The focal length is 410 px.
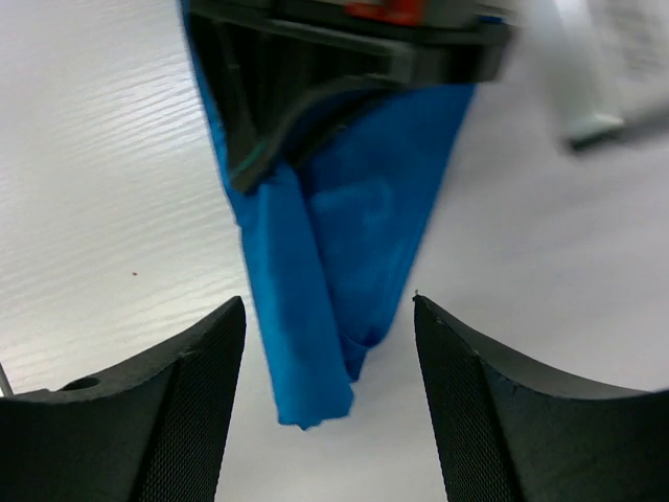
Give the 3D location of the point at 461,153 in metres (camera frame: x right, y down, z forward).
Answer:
(0.069, -0.053, 0.220)

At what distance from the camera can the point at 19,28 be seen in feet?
0.694

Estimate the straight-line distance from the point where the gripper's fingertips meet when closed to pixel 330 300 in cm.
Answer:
7.8

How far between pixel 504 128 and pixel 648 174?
8.4 centimetres

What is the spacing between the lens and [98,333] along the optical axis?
0.232 metres

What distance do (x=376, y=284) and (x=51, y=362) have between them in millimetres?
192

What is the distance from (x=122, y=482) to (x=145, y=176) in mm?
186

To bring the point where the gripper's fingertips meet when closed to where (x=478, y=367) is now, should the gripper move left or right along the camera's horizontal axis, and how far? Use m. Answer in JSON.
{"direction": "right", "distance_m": 0.033}

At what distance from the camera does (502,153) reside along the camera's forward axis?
220 millimetres

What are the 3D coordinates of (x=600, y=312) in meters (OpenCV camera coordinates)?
(0.153, 0.034, 0.231)

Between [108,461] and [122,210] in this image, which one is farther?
[122,210]

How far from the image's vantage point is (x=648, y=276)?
0.228 meters

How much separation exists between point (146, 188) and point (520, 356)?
20.2cm

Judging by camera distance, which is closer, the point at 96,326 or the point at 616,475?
the point at 616,475

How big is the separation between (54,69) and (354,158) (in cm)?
16.6

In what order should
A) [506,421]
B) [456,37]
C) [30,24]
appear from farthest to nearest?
[30,24] → [456,37] → [506,421]

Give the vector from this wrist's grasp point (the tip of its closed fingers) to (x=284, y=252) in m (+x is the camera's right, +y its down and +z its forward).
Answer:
(-0.021, -0.020, 0.051)

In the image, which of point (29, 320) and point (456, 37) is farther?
point (29, 320)

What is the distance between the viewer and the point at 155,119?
0.218 meters

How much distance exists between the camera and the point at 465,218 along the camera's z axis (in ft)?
0.735

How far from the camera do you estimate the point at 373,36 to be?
0.336 ft

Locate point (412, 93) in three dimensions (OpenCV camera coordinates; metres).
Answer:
(0.042, -0.083, 0.213)

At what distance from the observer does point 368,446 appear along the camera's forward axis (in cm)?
24.1

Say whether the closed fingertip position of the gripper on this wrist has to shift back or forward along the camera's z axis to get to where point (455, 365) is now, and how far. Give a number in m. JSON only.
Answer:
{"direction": "back", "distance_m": 0.046}

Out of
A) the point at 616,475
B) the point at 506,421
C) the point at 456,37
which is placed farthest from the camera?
the point at 456,37

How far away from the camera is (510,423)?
0.071 m

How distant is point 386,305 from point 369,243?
0.036 metres
